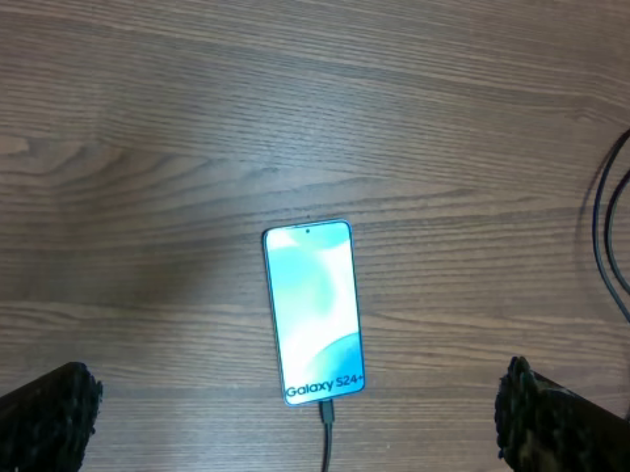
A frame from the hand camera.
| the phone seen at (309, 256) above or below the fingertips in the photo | above |
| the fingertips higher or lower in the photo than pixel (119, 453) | higher |
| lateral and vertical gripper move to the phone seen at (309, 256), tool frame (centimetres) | right by 0.6, then down by 10.2 |
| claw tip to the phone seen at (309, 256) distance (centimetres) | 26.7 |
